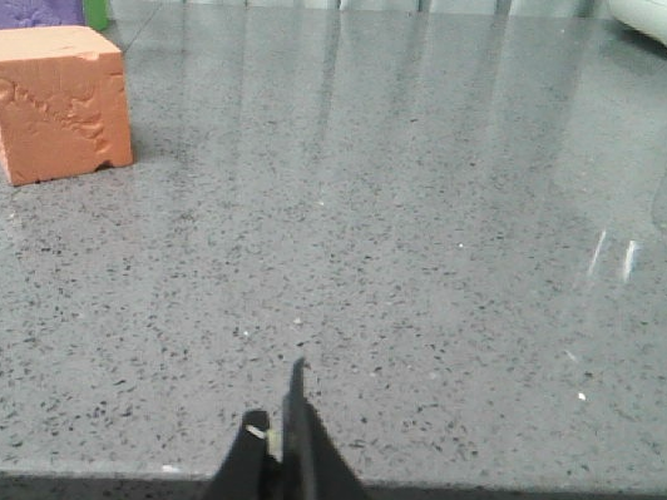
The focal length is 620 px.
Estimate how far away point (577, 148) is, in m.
0.374
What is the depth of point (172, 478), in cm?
17.0
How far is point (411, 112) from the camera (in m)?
0.420
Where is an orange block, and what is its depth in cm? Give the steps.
Position in the image: (49, 99)
Opposite edges: (40, 28), (65, 176)
Apparent size = √((65 − 40)² + (176 − 28)²) = 150 px
True size ≈ 7.8 cm
Distance from the camera = focal length × true size ÷ apparent size = 620 × 7.8 ÷ 150 = 32.2 cm
